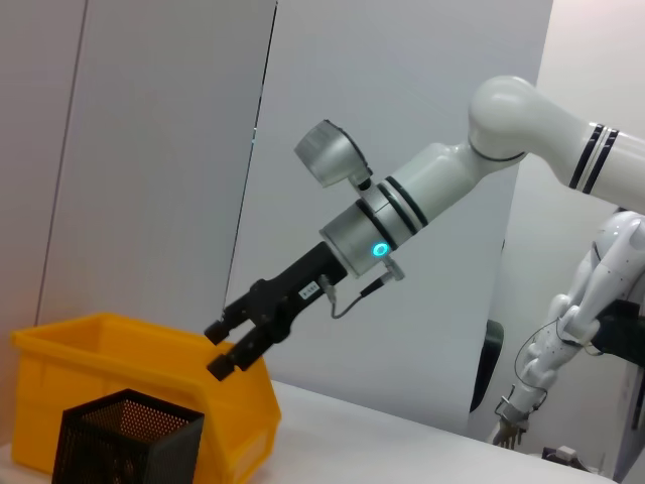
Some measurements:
Input: Between point x=70, y=75 and point x=443, y=110, which is at greater depth? Tell me briefly.
Output: Of point x=70, y=75 and point x=443, y=110, the more distant from the viewpoint is point x=443, y=110.
Input: Check whether point x=594, y=436 lies at a greater depth than point x=52, y=30. Reply YES or NO.
Output: YES.
Input: what depth is point x=190, y=87 at
Tell me briefly.
Output: From the lens, point x=190, y=87 is about 0.75 meters away.
Input: What is the Euclidean distance between point x=443, y=110 and point x=594, y=436? Tell me briefly.
Output: Measured in 3D, the distance from point x=443, y=110 to point x=594, y=436 is 1.82 meters.
